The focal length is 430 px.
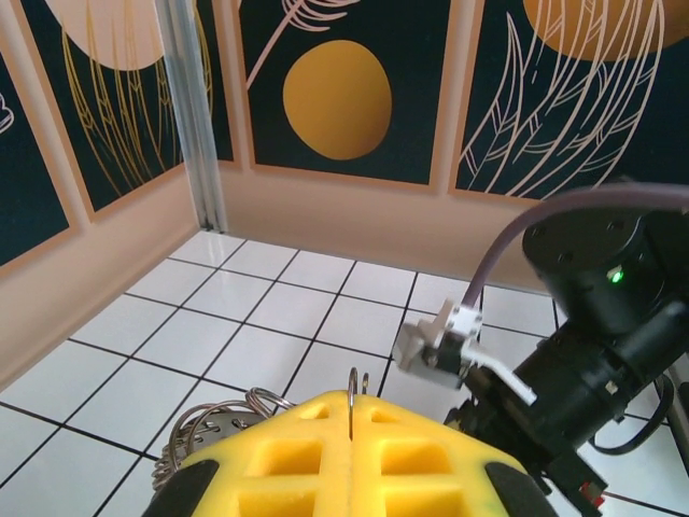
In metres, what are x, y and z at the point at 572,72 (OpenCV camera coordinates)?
(0.297, -0.243, 0.546)

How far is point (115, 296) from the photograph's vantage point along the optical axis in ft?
2.027

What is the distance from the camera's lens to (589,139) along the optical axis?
0.579 metres

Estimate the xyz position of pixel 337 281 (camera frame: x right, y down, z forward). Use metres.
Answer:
(-0.007, 0.032, 0.650)

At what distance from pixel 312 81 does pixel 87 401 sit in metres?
0.525

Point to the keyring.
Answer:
[352,383]

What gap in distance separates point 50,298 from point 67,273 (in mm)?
39

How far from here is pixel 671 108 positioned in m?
0.534

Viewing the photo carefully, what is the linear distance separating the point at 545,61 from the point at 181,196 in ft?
2.010

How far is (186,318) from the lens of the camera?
576 millimetres

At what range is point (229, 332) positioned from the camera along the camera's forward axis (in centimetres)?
55.4

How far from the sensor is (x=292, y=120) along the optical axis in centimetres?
69.8

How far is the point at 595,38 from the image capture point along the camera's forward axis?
1.703 feet

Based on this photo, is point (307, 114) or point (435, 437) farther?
point (307, 114)

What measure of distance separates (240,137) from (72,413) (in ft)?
1.608

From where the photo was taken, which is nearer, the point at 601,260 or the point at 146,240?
the point at 601,260

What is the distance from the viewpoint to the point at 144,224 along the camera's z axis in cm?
69.0

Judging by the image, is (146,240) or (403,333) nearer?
(403,333)
